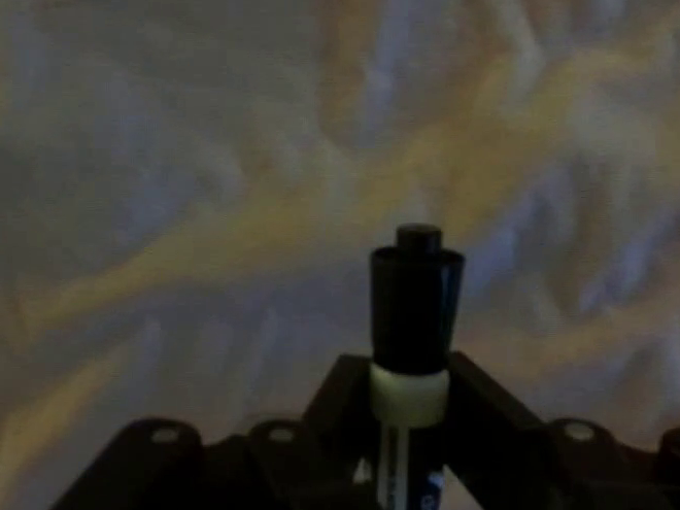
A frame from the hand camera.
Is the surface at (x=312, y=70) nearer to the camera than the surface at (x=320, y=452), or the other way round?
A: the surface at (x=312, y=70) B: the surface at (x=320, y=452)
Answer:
B: the surface at (x=320, y=452)
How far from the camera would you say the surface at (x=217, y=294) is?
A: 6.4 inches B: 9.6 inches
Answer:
B: 9.6 inches
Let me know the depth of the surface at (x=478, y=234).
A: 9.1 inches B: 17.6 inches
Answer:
A: 9.1 inches
